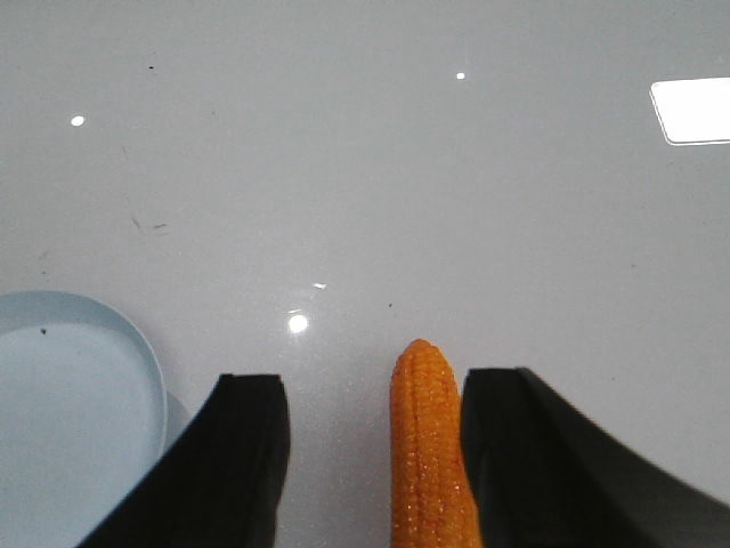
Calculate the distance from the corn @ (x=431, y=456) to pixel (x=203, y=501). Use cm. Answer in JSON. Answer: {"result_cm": 21.9}
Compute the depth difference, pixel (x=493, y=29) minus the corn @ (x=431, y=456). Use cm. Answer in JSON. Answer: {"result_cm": 26.2}
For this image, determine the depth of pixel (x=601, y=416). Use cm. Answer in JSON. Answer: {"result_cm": 32.1}
